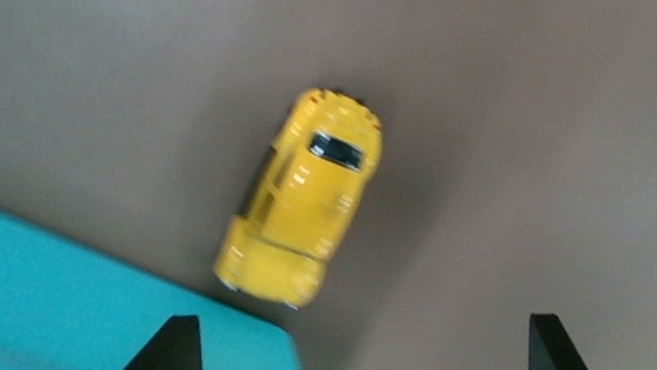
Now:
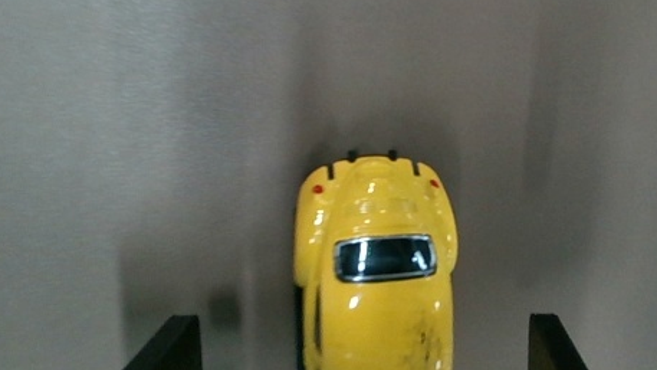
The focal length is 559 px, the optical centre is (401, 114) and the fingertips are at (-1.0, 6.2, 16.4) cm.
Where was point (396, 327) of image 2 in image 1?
[325, 188]
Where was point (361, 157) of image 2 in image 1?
[342, 95]
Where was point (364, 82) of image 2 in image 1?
[363, 53]
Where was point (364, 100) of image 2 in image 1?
[358, 63]
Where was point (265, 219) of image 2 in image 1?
[273, 101]
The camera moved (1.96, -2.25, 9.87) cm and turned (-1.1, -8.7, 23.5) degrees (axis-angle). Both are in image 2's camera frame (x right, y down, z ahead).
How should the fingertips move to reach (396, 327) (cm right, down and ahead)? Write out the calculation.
Match in image 1: (325, 188)
Lens distortion: small
With the camera's turn undone = (325, 188) rotated by (1.1, 8.7, -23.5) degrees = (441, 184)
Disparity in y = 184 - 327 = -143 px
Pixels from centre = 184 - 114 = 70 px
Depth = (focal length * move down - pixels from centre * move ahead) / disparity = (559 * (-2.25) - 70 * 9.87) / (-143) = (-1257.75 - 690.9) / (-143) = -1948.65 / (-143) = 13.6 cm
Right of the camera = (x - centre x) * depth / focal length = (396 - 401) * 13.6 / 559 = -0.1 cm
Down from the camera = (y - centre y) * depth / focal length = (327 - 114) * 13.6 / 559 = 5.2 cm
From the fingertips = (right, down, depth) - fingertips = (-0.1, 5.2, 13.6) - (-1.0, 6.2, 16.4) = (0.9, -1.0, -2.8) cm
If I closed now, would that point be between the fingertips? maybe
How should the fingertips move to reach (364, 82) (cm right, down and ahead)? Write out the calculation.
Match in image 1: (363, 53)
Lens distortion: small
With the camera's turn undone = (363, 53) rotated by (1.1, 8.7, -23.5) degrees = (422, 46)
Disparity in x = 422 - 364 = 58 px
Pixels from centre = 422 - 401 = 21 px
Depth = (focal length * move right - pixels from centre * move ahead) / disparity = (559 * 1.96 - 21 * 9.87) / 58 = (1095.64 - 207.27) / 58 = 888.37 / 58 = 15.3 cm
Right of the camera = (x - centre x) * depth / focal length = (364 - 401) * 15.3 / 559 = -1.0 cm
Down from the camera = (y - centre y) * depth / focal length = (82 - 114) * 15.3 / 559 = -0.9 cm
From the fingertips = (right, down, depth) - fingertips = (-1.0, -0.9, 15.3) - (-1.0, 6.2, 16.4) = (0.0, -7.1, -1.1) cm
If I closed now, would that point be between the fingertips? no
